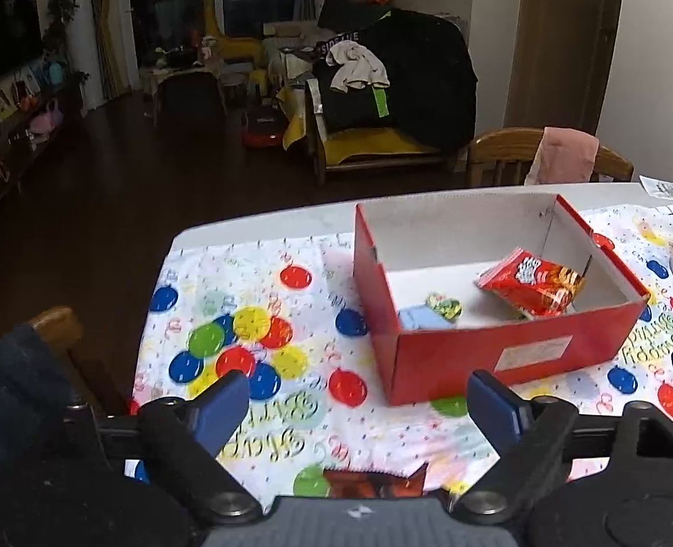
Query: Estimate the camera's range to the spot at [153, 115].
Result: ~3322 mm
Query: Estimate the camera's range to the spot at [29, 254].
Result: ~1845 mm
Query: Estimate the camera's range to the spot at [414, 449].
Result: ~363 mm
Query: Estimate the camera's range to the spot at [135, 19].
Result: ~3758 mm
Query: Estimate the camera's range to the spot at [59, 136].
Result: ~3216 mm
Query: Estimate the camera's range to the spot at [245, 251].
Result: ~600 mm
